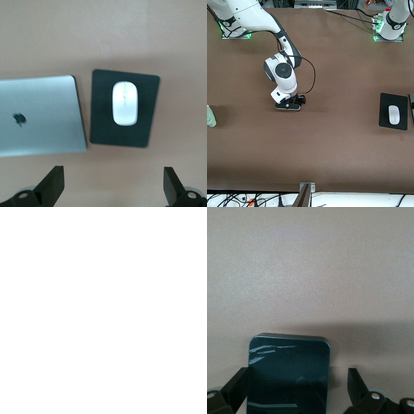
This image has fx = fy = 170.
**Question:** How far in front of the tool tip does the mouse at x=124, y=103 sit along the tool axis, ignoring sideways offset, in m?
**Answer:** Close to 0.257 m.

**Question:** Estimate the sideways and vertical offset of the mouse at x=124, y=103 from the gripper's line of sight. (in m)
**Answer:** Slide 0.009 m right and 0.048 m up.

